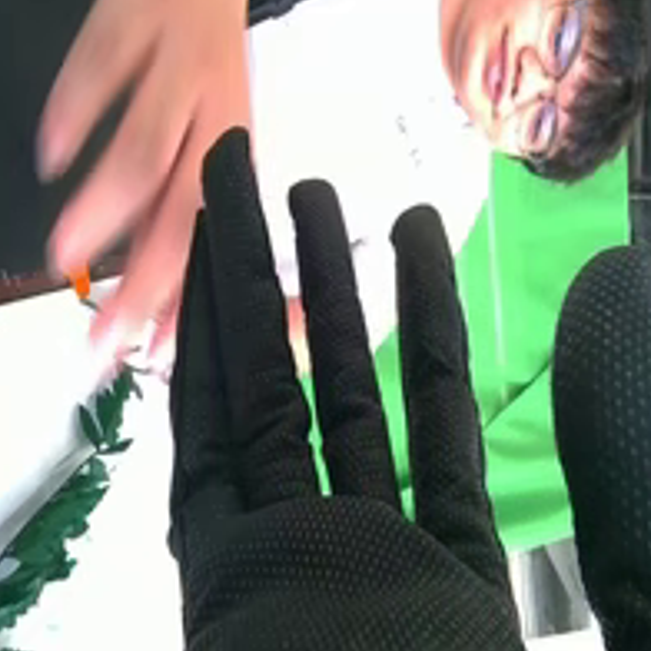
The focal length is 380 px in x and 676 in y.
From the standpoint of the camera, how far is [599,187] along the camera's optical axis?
4.004 feet

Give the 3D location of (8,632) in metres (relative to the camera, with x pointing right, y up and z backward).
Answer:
(-0.130, -0.071, -0.155)

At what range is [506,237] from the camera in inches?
50.02

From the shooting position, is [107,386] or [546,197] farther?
[546,197]

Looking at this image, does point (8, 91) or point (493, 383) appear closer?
point (8, 91)

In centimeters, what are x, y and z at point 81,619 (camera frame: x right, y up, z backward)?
(-12.3, -8.3, -18.9)

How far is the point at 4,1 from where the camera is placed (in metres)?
0.176

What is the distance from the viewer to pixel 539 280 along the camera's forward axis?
4.178ft

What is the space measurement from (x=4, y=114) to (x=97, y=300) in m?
0.066

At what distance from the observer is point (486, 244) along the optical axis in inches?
50.69

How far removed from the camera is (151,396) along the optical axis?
259mm

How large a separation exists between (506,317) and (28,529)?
137.8 centimetres

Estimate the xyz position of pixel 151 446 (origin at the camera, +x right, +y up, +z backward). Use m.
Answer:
(-0.118, -0.046, -0.255)

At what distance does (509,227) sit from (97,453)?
1319 millimetres

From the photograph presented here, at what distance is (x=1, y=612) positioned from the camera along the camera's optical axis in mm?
149

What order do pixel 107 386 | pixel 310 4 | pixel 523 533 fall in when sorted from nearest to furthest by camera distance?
pixel 107 386, pixel 310 4, pixel 523 533

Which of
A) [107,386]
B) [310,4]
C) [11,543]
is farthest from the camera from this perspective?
[310,4]

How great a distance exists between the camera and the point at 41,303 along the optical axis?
183 millimetres

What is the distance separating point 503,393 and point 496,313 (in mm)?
170

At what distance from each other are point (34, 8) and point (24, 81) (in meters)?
0.025

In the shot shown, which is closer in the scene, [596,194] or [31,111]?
[31,111]

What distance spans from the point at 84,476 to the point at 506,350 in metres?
1.368

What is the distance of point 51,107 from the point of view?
0.194 m
